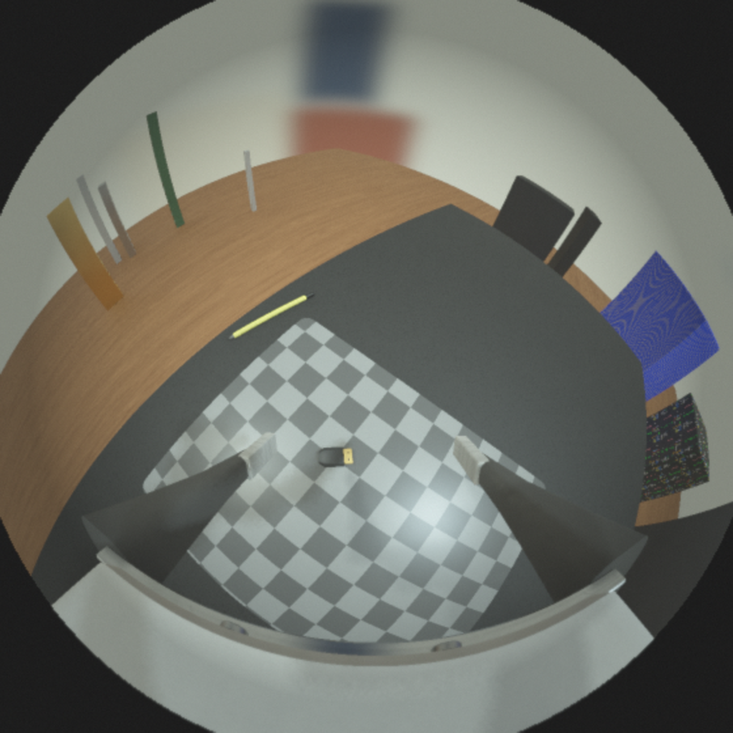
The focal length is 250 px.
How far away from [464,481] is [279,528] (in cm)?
21.3

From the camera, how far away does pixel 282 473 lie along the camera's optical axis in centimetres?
23.6

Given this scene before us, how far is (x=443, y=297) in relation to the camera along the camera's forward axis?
39.6cm

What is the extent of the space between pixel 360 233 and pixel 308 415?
220.9cm

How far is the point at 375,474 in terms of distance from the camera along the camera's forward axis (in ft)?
0.816

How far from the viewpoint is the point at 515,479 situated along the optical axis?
0.079 meters

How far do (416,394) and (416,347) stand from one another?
0.234 feet

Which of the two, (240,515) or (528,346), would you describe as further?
(528,346)

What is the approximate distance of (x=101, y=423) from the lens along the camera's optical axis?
0.928 m

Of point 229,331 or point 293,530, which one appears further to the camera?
point 229,331

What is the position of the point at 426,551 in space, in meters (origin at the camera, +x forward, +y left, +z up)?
(0.210, -0.065, -0.201)

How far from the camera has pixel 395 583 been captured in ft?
0.620

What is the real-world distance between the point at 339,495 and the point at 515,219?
1.922 m

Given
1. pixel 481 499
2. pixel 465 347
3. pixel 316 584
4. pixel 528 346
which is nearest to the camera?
pixel 316 584

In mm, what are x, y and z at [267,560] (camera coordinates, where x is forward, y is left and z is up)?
(186, 103, -202)

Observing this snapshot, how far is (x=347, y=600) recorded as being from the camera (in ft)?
0.572

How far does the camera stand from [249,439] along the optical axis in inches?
9.78

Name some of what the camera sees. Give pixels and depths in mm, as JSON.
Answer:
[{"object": "pen", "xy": [271, 314], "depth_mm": 328}, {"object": "plug", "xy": [335, 457], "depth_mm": 244}]
